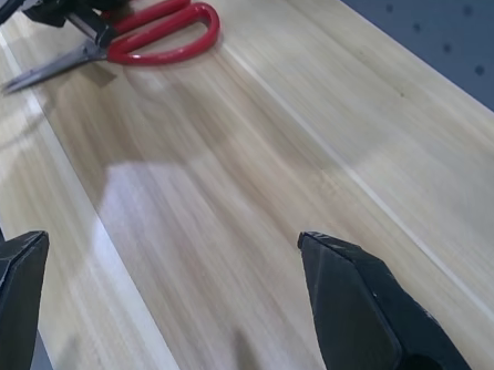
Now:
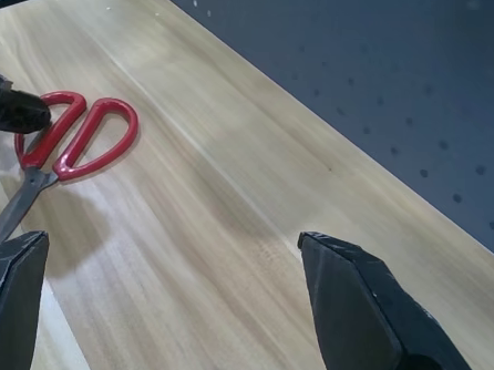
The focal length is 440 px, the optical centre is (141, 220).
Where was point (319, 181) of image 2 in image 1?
[389, 107]
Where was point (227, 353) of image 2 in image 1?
[286, 287]
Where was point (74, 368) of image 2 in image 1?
[126, 298]
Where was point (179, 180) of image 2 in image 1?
[233, 108]
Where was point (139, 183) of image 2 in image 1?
[189, 111]
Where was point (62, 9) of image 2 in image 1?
out of view
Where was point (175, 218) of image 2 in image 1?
[229, 148]
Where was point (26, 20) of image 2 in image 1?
out of view
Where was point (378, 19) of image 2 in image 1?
out of view
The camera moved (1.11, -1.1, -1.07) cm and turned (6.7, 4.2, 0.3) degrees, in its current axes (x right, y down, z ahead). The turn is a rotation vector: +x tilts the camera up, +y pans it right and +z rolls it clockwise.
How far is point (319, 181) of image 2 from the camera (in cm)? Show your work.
Same point in image 1: (389, 107)
Lens distortion: small
Without the rotation = (389, 107) rotated by (-6.7, -4.2, -0.3) degrees = (343, 162)
Shift in x = 343 - 319 = 24 px
Pixels from centre = 343 - 141 = 202 px
Depth = (focal length * move right - pixels from centre * move ahead) / shift = (440 * 1.11 - 202 * (-1.07)) / 24 = (488.4 - (-216.14)) / 24 = 704.54 / 24 = 29.4 cm
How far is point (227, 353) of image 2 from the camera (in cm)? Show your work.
Same point in image 1: (286, 287)
Lens distortion: small
Without the rotation = (286, 287) rotated by (-6.7, -4.2, -0.3) degrees = (255, 338)
Shift in x = 255 - 227 = 28 px
Pixels from centre = 255 - 141 = 114 px
Depth = (focal length * move right - pixels from centre * move ahead) / shift = (440 * 1.11 - 114 * (-1.07)) / 28 = (488.4 - (-121.98)) / 28 = 610.38 / 28 = 21.8 cm
